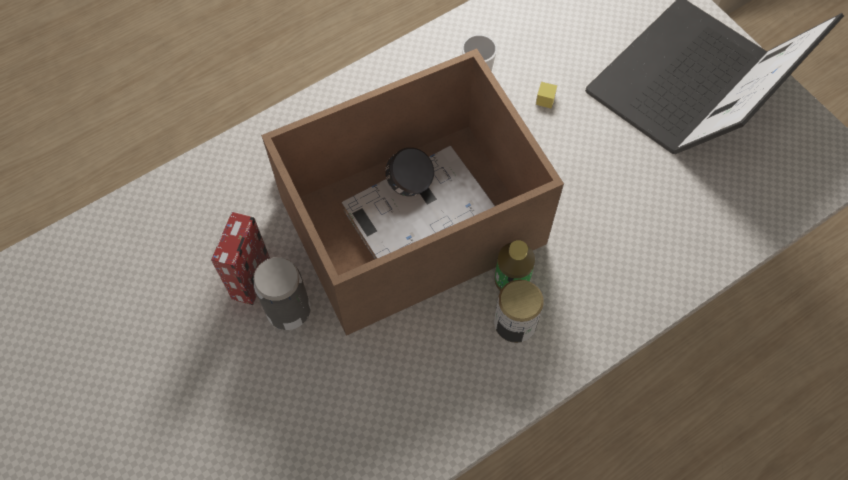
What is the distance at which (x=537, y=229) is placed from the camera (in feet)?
4.920

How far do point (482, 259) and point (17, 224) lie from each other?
146.4 centimetres

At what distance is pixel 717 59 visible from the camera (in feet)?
5.738

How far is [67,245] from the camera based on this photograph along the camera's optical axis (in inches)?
62.42

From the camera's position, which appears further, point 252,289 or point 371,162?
point 371,162

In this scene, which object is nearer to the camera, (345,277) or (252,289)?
(345,277)

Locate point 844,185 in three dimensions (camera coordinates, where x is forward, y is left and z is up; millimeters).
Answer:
(1634, -790, 102)

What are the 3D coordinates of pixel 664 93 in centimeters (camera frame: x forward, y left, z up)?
(171.3, -47.4, 28.9)

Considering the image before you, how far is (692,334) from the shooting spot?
86.41 inches

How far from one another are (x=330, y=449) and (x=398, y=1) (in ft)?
5.437

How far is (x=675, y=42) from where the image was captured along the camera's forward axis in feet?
5.805

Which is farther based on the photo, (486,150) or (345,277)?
(486,150)

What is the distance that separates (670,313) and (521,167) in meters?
0.366

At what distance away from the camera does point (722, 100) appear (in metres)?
1.694

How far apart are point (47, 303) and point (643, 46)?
48.86 inches

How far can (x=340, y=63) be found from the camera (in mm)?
2574

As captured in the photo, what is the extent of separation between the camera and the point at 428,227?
156.3 cm

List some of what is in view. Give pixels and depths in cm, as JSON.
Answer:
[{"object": "can", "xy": [518, 311], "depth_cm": 140.7}, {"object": "book", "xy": [420, 212], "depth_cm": 157.7}]
